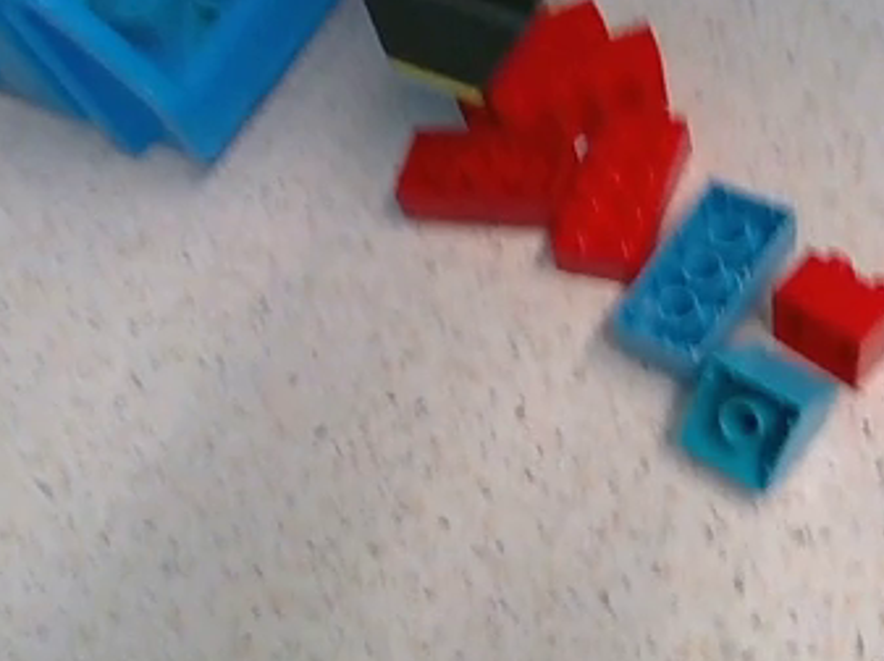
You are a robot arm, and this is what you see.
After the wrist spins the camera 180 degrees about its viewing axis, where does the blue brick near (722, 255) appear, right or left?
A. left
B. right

A.

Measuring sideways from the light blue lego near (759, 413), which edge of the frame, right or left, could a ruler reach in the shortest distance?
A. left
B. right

B.

